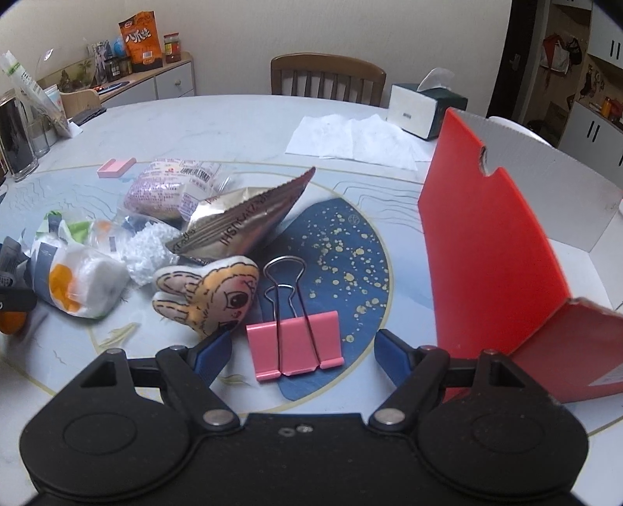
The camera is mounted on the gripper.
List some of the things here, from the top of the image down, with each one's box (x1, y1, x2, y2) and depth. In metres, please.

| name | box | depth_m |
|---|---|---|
| glass jar | [164, 32, 181, 63] | 0.825 |
| wooden chair | [271, 53, 386, 106] | 0.884 |
| glass jar | [119, 56, 132, 78] | 0.756 |
| glass jar | [104, 57, 121, 82] | 0.719 |
| tissue box | [387, 84, 468, 140] | 0.380 |
| white paper napkin | [286, 114, 436, 171] | 0.370 |
| pink eraser | [97, 158, 136, 178] | 0.299 |
| white plastic package | [123, 159, 229, 221] | 0.214 |
| silver foil snack bag | [166, 167, 315, 262] | 0.159 |
| white plastic package | [87, 214, 181, 286] | 0.180 |
| white plastic package | [30, 233, 129, 318] | 0.151 |
| pink binder clip | [246, 256, 344, 381] | 0.152 |
| plush rabbit toy | [152, 256, 260, 339] | 0.137 |

